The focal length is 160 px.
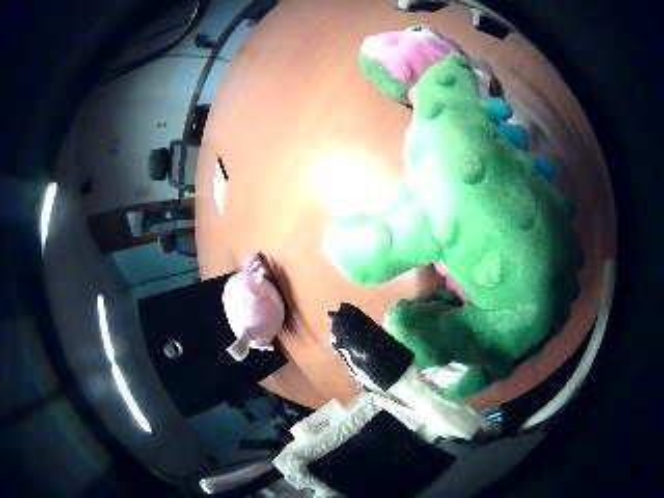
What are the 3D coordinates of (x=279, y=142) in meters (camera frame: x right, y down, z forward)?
(-0.073, -0.144, 0.190)

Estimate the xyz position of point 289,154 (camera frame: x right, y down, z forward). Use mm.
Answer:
(-53, -115, 180)

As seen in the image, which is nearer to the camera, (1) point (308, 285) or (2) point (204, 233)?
(1) point (308, 285)

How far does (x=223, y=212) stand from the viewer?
0.40 metres

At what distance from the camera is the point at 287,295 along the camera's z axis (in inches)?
9.33

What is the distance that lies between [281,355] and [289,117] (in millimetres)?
457

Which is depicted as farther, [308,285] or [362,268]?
[308,285]

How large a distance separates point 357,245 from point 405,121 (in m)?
0.11

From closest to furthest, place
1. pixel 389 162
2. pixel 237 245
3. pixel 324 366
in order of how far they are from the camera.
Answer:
1. pixel 389 162
2. pixel 324 366
3. pixel 237 245

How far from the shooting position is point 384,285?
13.2 cm

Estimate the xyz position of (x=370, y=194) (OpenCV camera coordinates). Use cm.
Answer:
(3.3, -4.3, 12.7)

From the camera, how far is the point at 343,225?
0.242ft

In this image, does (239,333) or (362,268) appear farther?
(239,333)

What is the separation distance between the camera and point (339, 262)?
76 millimetres

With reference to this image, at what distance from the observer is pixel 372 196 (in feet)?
0.41

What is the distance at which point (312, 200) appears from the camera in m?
0.17

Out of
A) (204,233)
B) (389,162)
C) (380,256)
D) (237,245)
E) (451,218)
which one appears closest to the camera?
(451,218)

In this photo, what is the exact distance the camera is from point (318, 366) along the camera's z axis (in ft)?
0.75

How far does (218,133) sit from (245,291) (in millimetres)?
569

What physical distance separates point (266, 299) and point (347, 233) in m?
0.18

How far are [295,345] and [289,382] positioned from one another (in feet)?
0.80

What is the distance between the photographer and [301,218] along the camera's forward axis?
184mm

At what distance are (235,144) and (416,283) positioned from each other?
0.44 meters
